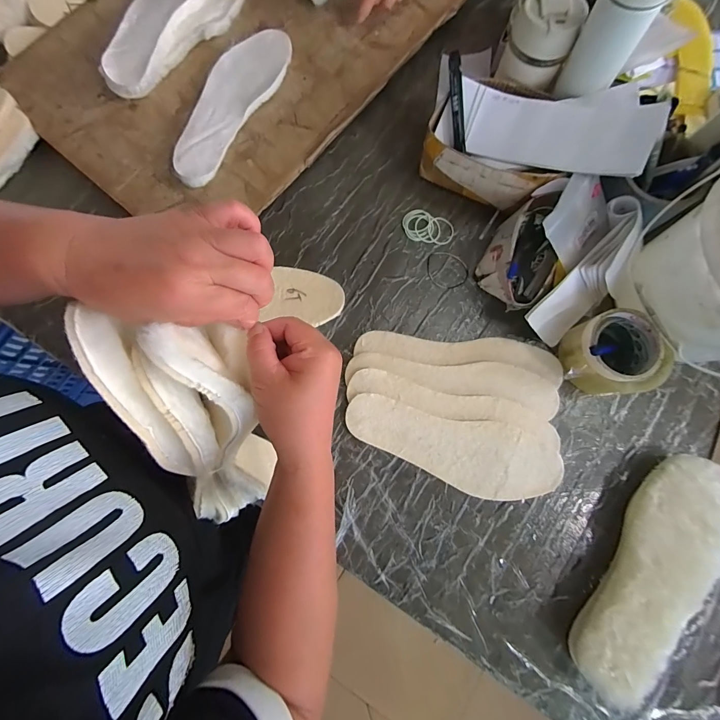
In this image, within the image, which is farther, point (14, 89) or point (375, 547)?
point (14, 89)

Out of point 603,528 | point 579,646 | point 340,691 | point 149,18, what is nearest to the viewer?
point 579,646

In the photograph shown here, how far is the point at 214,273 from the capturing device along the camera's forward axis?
22.6cm

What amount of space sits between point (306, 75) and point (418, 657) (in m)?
1.546

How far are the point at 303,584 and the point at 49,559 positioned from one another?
0.157 m

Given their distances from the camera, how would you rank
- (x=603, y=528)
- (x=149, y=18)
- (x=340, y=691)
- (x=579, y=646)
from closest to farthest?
(x=579, y=646)
(x=603, y=528)
(x=149, y=18)
(x=340, y=691)

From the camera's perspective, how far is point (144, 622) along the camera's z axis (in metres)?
0.216

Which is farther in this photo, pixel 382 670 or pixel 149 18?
pixel 382 670

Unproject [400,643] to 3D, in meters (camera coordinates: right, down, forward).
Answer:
(0.129, 0.902, 1.179)

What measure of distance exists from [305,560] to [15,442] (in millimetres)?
203

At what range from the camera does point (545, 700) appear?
41.8 centimetres

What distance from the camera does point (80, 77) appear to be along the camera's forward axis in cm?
53.3

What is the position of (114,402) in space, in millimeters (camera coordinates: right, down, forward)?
(-173, 29, 248)

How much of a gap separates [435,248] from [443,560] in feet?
1.382

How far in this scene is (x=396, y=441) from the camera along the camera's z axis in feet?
1.532

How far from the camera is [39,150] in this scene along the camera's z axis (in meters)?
0.525

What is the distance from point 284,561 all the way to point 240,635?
0.255ft

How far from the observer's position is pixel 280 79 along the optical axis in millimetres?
530

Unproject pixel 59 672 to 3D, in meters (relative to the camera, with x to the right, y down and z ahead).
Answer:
(-0.146, 0.150, 0.176)

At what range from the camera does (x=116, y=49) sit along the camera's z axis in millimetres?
503

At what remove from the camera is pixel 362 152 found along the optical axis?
55.7 centimetres

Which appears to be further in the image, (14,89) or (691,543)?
(14,89)

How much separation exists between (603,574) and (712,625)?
13.2cm
